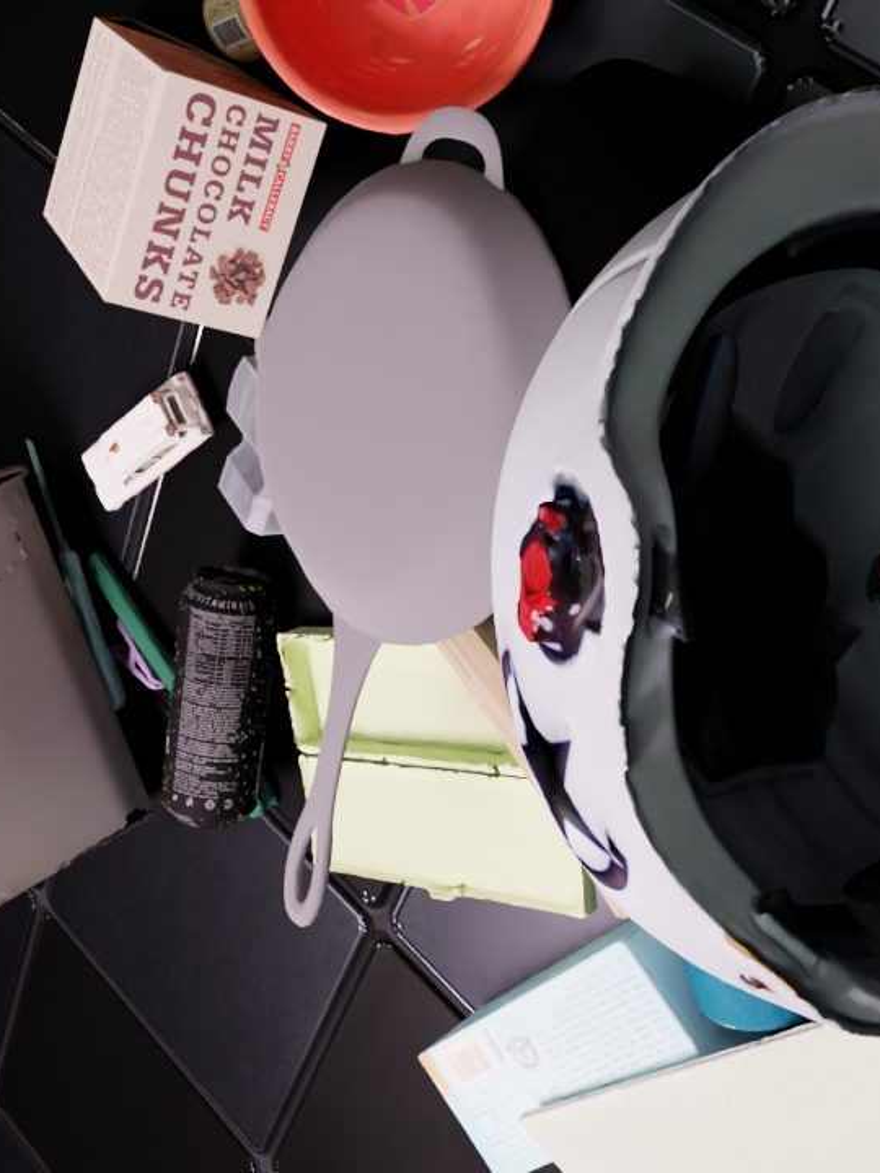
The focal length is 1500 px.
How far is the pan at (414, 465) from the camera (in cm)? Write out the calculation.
Opposite edges: (492, 125), (285, 903)
Real size ≈ 33.2 cm
Size in pixels = √((492 - 285)² + (903 - 125)²) = 805 px
Distance = focal length × real size / size in pixels = 1500 × 33.2 / 805 = 61.9 cm
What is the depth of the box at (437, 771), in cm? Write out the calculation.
Opposite edges: (281, 634), (594, 911)
Real size ≈ 20.7 cm
Size in pixels = √((594 - 281)² + (911 - 634)²) = 418 px
Distance = focal length × real size / size in pixels = 1500 × 20.7 / 418 = 74.3 cm
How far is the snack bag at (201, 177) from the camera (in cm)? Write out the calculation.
Opposite edges: (215, 56), (139, 310)
Real size ≈ 12.4 cm
Size in pixels = √((215 - 139)² + (310 - 56)²) = 265 px
Distance = focal length × real size / size in pixels = 1500 × 12.4 / 265 = 70.2 cm
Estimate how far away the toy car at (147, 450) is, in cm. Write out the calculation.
Opposite edges: (92, 484), (199, 396)
Real size ≈ 7.6 cm
Size in pixels = √((199 - 92)² + (484 - 396)²) = 139 px
Distance = focal length × real size / size in pixels = 1500 × 7.6 / 139 = 82.0 cm
